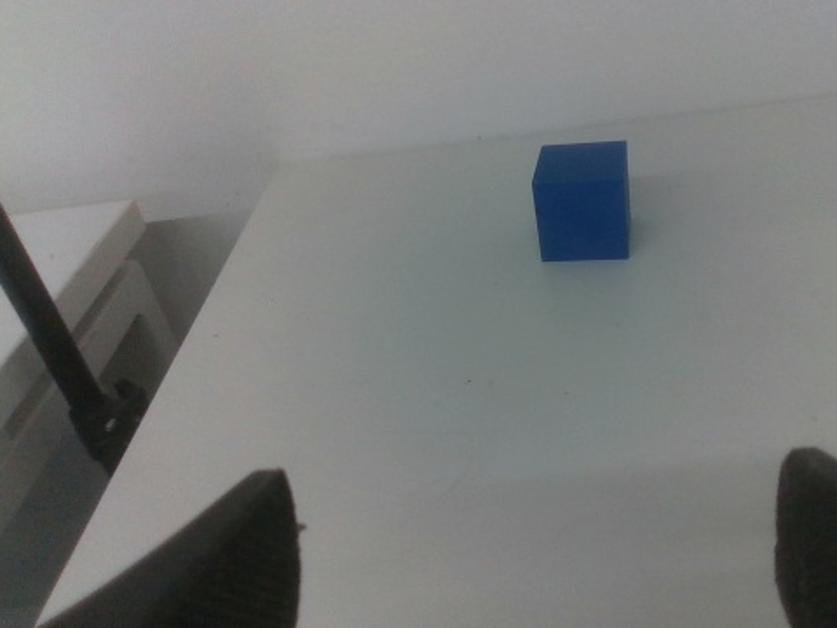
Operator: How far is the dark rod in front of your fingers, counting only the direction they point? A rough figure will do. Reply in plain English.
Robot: 29 cm in the pointing direction.
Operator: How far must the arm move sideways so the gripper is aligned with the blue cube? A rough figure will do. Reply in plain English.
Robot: From here, 3 cm to the right.
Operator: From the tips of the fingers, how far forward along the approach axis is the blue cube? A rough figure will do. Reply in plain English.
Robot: Something like 30 cm.
